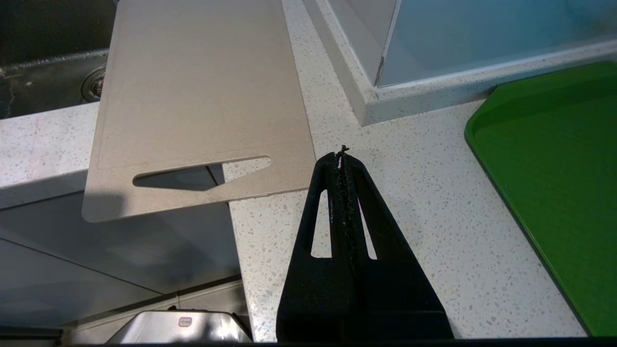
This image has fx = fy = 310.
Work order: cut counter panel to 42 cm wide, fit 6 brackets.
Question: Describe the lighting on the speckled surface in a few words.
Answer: Fairly bright and even

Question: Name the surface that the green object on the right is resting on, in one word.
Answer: Countertop

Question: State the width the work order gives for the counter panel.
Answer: 42 cm

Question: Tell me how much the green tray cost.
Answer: The photo can't show what the green tray cost.

Question: From this vantage point, how far off is the dark green mat seen at (555, 169)? In cm, please.
Answer: 35.8 centimeters.

